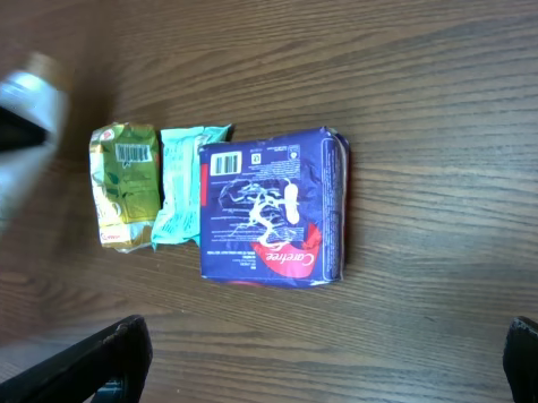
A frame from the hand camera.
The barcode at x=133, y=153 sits 31.9 cm from the gripper's fingertips.
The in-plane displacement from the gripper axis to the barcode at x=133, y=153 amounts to 18.3 cm to the left and 3.0 cm down.
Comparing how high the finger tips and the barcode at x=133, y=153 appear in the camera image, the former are lower.
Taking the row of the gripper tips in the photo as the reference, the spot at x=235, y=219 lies above it.
